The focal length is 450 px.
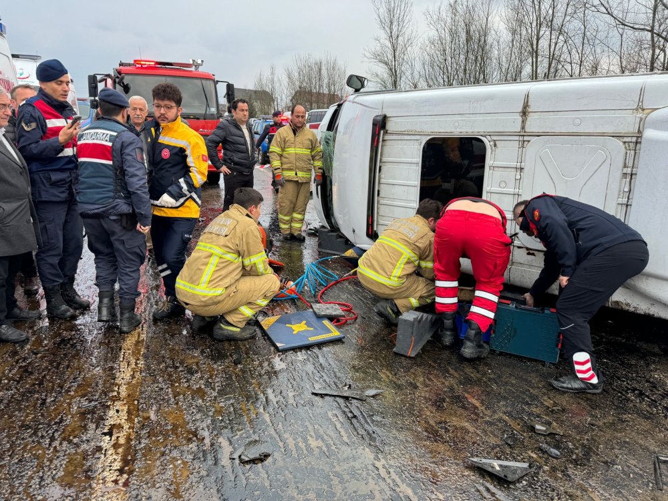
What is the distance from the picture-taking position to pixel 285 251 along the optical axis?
6.34 metres

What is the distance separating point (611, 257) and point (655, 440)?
110 cm

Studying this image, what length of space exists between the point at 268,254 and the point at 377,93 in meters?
2.52

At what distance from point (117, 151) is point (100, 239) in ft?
2.45

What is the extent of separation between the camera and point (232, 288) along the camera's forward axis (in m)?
3.63

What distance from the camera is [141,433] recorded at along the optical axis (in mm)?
2557

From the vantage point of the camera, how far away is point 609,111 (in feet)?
10.3

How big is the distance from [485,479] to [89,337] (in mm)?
3134

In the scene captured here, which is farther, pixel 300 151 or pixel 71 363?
pixel 300 151

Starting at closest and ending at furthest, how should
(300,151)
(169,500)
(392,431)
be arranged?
(169,500) → (392,431) → (300,151)

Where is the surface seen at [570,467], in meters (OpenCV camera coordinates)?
(1.23, 1.13, 2.38)

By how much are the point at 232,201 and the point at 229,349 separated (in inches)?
136

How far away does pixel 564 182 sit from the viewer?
3451mm

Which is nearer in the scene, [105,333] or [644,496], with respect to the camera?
[644,496]

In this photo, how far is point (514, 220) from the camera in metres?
3.60

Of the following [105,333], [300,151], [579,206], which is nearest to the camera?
[579,206]

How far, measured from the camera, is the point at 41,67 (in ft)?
12.2

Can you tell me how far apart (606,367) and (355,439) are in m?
2.06

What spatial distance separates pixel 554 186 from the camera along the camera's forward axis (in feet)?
11.5

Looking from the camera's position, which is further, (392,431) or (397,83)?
(397,83)

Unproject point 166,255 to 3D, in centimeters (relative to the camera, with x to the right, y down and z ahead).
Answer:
(-153, 5, 415)

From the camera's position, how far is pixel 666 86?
2.90 meters

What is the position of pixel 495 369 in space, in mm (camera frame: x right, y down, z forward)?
(1194, 879, 3352)
